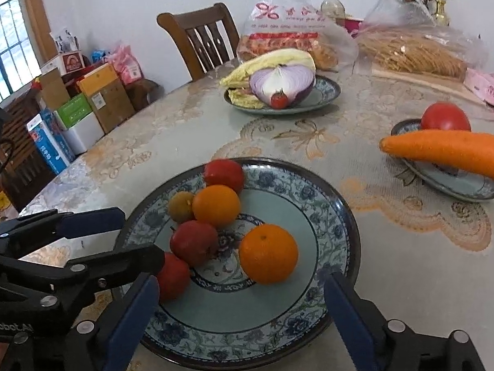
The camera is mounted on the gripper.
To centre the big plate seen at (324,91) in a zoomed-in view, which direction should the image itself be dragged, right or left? Left
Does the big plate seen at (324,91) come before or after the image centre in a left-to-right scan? After
